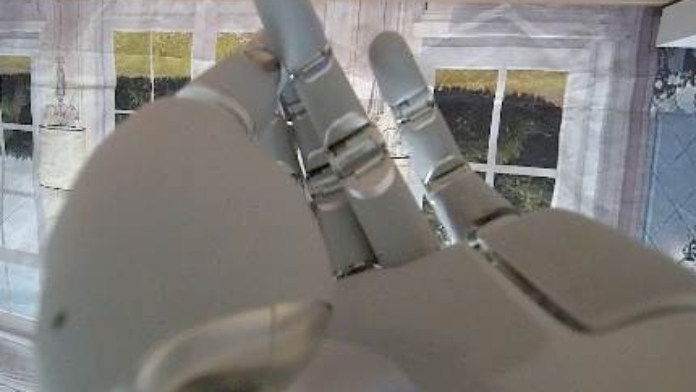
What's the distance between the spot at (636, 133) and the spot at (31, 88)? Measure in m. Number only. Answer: 0.979
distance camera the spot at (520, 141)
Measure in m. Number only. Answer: 0.542
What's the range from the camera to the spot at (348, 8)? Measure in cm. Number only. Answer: 53.8
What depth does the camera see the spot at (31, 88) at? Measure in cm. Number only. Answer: 59.6
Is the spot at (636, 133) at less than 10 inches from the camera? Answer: no
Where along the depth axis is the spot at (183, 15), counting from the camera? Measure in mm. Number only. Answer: 549
